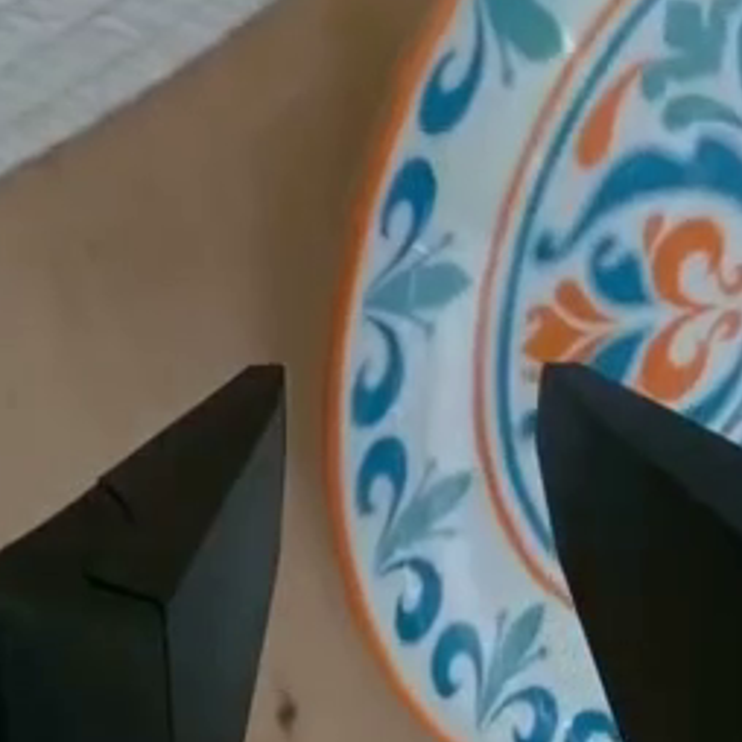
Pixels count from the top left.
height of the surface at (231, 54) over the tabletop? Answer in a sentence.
Measured up from the tabletop, the surface at (231, 54) is at 0.000 metres.
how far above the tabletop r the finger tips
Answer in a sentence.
To bring its tips level with the tabletop, the hand must descend 0.027 metres.
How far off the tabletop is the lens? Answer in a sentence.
The lens's height over the tabletop is 0.114 metres.
